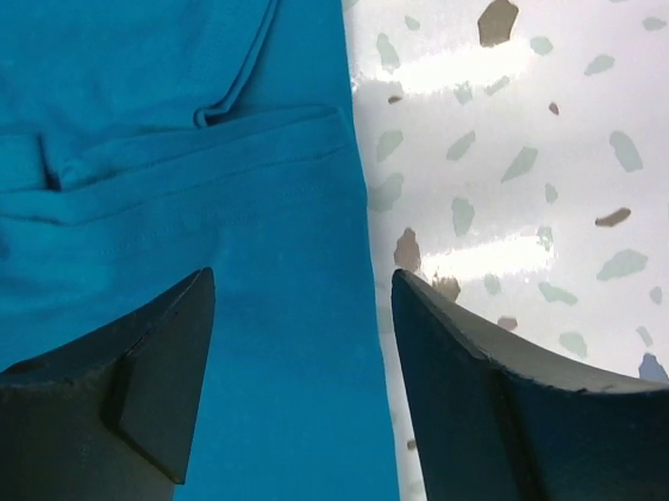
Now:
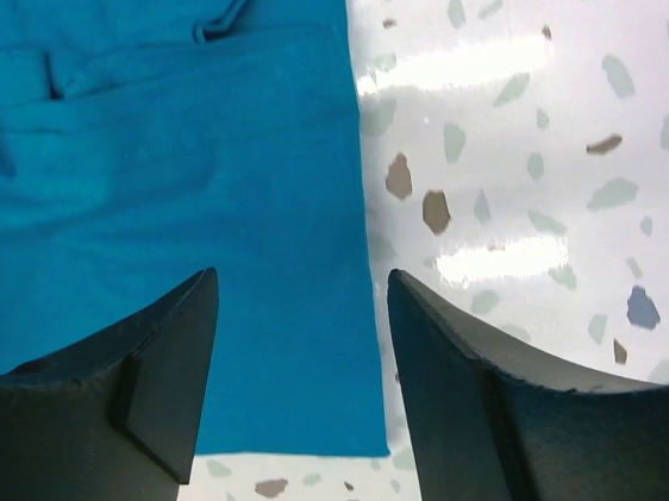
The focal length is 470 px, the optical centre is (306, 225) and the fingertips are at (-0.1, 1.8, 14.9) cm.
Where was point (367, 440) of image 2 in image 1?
out of view
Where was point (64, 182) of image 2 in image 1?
[62, 267]
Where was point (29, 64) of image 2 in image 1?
[21, 149]
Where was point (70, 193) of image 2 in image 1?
[69, 278]
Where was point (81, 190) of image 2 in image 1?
[80, 277]
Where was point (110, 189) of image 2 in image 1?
[110, 278]
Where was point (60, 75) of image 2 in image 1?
[54, 158]
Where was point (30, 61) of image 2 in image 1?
[22, 145]
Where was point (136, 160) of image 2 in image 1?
[137, 245]
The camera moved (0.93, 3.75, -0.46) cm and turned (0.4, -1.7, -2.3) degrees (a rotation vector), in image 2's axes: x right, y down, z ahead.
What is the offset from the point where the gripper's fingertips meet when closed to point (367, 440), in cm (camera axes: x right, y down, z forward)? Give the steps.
In image 1: out of view, so can't triangulate
Estimated depth: about 24.3 cm
Right of the camera = (x - centre x) * depth / focal length = (367 - 306) * 24.3 / 470 = 3.2 cm
Down from the camera = (y - centre y) * depth / focal length = (440 - 225) * 24.3 / 470 = 11.1 cm
From the fingertips = (right, down, depth) - fingertips = (3.2, 11.1, 24.3) - (-0.1, 1.8, 14.9) = (3.3, 9.3, 9.4) cm
Would the fingertips close on that exact spot? no
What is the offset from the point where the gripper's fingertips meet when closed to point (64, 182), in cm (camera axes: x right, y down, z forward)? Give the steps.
In image 1: (62, 267)
Lens distortion: small
With the camera's turn undone = (62, 267) rotated by (-0.4, 1.7, 2.3) degrees = (78, 260)
Parallax in y = 260 - 182 = 78 px
Pixels from centre = 260 - 225 = 35 px
Depth = (focal length * move down - pixels from centre * move ahead) / parallax = (470 * 3.75 - 35 * (-0.46)) / 78 = (1762.5 - (-16.1)) / 78 = 1778.6 / 78 = 22.8 cm
Right of the camera = (x - centre x) * depth / focal length = (64 - 306) * 22.8 / 470 = -11.7 cm
Down from the camera = (y - centre y) * depth / focal length = (182 - 225) * 22.8 / 470 = -2.1 cm
From the fingertips = (right, down, depth) - fingertips = (-11.7, -2.1, 22.8) - (-0.1, 1.8, 14.9) = (-11.6, -3.9, 7.9) cm
Would the fingertips close on that exact spot? no
